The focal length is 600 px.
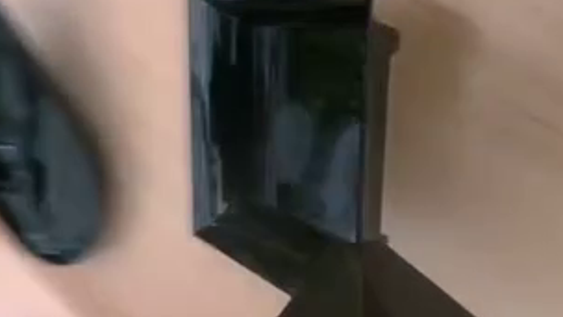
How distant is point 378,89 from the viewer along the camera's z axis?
12.2 centimetres

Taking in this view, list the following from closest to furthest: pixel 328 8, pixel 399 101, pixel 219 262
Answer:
1. pixel 328 8
2. pixel 399 101
3. pixel 219 262

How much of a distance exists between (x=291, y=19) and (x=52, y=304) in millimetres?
138

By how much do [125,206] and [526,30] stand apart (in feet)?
0.40

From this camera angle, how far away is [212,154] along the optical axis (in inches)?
5.33

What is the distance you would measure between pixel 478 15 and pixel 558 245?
0.169 ft

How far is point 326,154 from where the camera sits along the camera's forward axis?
0.12 metres

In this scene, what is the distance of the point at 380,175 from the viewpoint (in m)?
0.12

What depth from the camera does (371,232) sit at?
0.400ft

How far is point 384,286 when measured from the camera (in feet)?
0.28

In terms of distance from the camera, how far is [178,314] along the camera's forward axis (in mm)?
178

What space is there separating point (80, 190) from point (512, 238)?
0.381ft

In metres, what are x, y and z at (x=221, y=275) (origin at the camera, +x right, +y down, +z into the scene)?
(-0.017, 0.033, 0.169)

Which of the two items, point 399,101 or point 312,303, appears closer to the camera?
point 312,303

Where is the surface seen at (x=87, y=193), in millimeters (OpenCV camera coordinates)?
(-55, 10, 173)

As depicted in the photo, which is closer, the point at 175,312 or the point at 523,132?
the point at 523,132

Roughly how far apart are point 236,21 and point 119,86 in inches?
2.44

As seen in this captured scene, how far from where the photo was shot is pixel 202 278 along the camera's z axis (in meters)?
0.17

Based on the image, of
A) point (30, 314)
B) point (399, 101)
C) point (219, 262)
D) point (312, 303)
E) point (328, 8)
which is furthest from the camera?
point (30, 314)

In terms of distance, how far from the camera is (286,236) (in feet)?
0.43

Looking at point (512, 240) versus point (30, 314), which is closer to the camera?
point (512, 240)

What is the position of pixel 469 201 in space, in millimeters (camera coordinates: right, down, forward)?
(42, 10, 133)

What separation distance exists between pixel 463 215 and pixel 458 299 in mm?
20
